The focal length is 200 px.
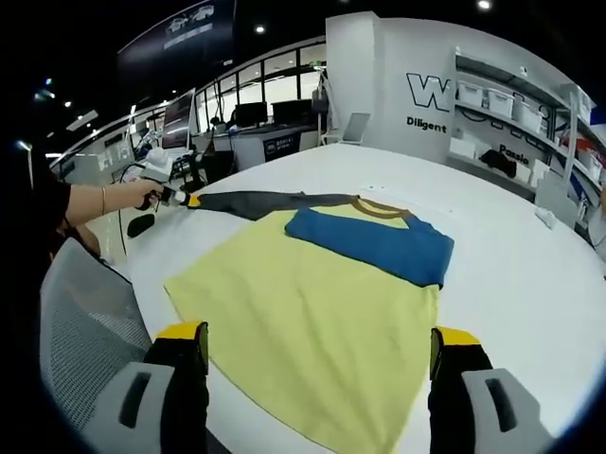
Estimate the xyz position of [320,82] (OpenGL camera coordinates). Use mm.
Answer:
(82, 2008, -2021)

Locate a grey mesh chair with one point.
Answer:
(81,331)

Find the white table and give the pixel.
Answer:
(530,284)

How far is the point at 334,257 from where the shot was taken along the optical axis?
0.989 ft

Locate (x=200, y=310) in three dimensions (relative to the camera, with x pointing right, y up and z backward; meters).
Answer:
(-0.152, -0.098, -0.222)

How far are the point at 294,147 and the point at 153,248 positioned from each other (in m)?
2.329

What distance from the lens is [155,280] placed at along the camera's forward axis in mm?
262

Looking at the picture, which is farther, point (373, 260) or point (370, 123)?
point (370, 123)

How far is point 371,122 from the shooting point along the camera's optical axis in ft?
7.268

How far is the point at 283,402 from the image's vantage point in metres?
0.139

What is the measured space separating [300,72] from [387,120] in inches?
81.51

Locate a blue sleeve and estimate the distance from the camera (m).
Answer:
(373, 241), 0.325 m

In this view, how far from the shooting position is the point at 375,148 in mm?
2480

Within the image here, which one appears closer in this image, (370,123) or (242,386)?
(242,386)

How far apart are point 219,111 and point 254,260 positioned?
5.934 m

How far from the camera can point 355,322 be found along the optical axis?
212 mm

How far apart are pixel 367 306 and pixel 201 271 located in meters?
0.254

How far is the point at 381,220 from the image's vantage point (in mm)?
381

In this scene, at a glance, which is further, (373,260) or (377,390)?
(373,260)

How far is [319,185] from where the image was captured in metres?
0.543
